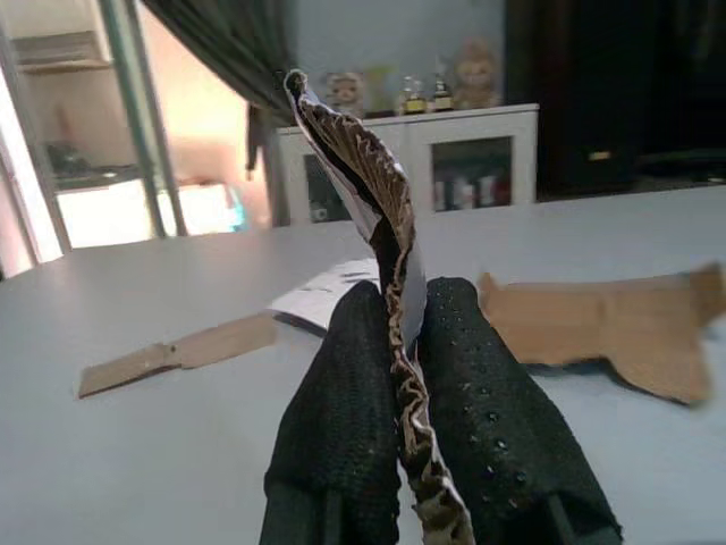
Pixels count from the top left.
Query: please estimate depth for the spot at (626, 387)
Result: 27.8 cm.
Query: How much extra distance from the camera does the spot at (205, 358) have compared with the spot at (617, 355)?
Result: 6.1 cm.
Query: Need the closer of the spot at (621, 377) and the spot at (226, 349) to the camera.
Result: The spot at (621, 377).
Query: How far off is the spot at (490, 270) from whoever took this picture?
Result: 50.5 cm.
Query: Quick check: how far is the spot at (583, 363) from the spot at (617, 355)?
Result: 2.3 cm.
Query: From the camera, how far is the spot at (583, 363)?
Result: 30.5 cm.
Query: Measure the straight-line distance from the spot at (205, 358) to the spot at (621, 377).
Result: 29.9 cm.
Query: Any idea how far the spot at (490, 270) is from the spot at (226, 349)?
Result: 29.0 cm.
